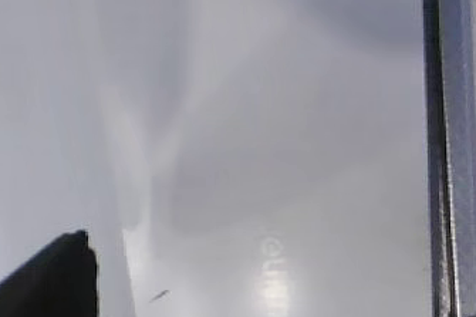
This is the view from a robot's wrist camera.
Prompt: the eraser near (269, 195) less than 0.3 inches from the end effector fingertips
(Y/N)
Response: N

